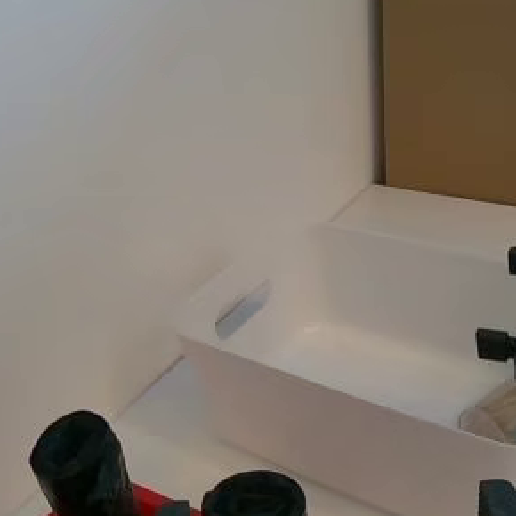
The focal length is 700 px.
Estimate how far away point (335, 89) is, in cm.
85.4
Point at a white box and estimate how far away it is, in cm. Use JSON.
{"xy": [330, 347], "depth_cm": 67.5}
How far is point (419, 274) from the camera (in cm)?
61.2
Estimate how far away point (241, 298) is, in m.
0.610
